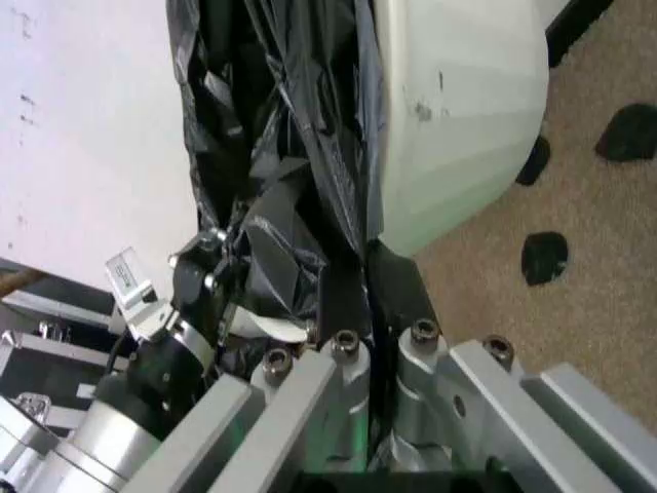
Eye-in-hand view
pixel <130, 78> vs pixel <66, 171> farther: Pixel <66, 171>
direct distance pixel <103, 140>–pixel <124, 147>: 0.03 metres
pixel <162, 248>/pixel <56, 97> farther from lens: Pixel <162, 248>
pixel <103, 140> camera depth: 0.59 metres
lens-to-pixel <124, 147> distance: 0.60 metres
